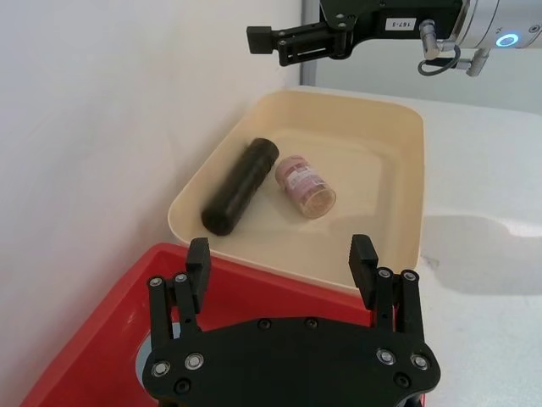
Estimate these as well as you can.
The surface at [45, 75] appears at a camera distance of 22.1 cm.
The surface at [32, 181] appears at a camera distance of 22.7 cm.
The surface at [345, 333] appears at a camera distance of 10.7 cm.
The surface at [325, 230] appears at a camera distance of 43.0 cm.
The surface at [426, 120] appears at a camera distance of 64.2 cm.
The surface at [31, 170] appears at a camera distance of 22.5 cm.
